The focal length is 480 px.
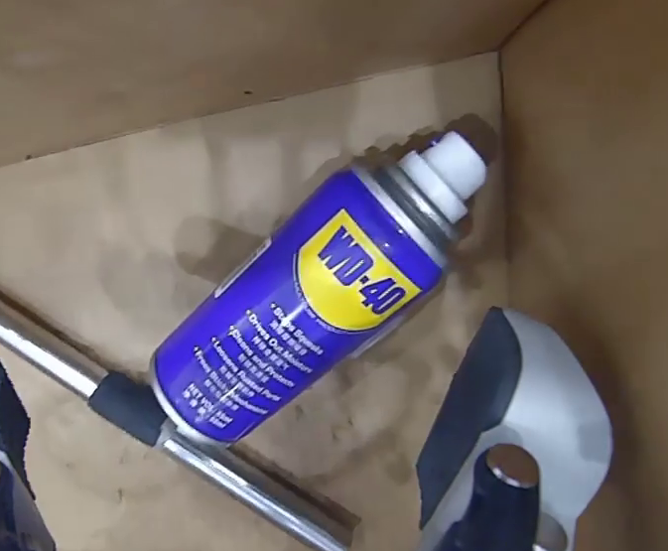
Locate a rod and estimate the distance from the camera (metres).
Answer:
(32, 340), 0.182 metres

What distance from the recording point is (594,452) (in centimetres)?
8.6

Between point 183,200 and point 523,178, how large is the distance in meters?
0.115

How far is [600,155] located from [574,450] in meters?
0.061

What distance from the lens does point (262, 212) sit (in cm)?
17.4

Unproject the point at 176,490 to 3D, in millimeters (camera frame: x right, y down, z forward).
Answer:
(-73, 102, 210)

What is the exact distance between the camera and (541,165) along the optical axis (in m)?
0.138

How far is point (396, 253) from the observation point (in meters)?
0.128

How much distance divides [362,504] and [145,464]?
0.099m

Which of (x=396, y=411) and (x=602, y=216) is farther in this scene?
(x=396, y=411)

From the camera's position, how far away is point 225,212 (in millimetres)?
176

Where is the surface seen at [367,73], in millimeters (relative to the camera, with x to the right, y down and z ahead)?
(10, -61, 154)

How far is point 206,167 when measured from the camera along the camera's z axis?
0.564 ft

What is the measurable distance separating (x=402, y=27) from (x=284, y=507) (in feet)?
0.565

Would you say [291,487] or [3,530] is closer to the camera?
[3,530]

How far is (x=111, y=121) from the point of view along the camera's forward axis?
14.7 centimetres

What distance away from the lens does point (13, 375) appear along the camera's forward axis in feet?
0.667
